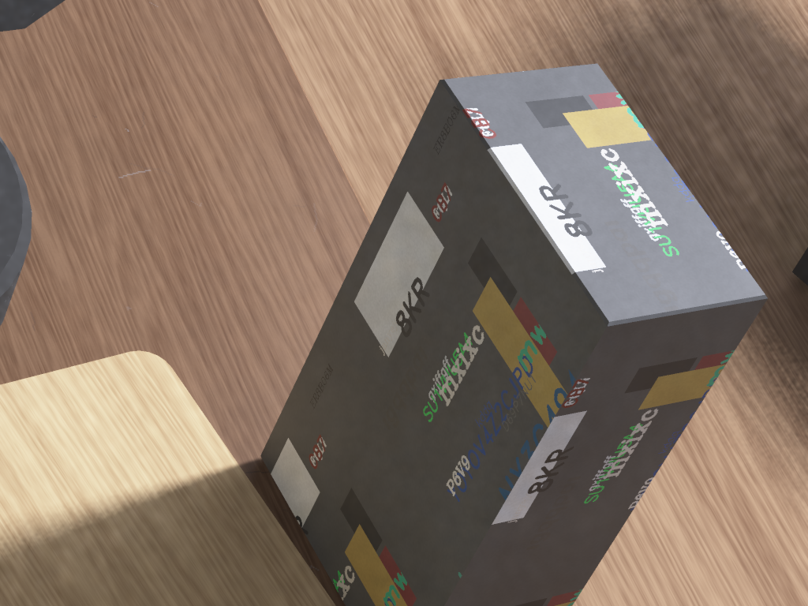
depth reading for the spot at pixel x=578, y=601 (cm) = 205.9
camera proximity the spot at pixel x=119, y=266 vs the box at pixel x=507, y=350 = box at pixel x=507, y=350
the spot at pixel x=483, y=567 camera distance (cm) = 77.2
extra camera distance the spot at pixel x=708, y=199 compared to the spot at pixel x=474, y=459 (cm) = 171.5
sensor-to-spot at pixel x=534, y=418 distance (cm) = 72.9
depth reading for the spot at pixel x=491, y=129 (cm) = 73.7
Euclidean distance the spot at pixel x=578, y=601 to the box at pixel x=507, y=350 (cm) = 134.6
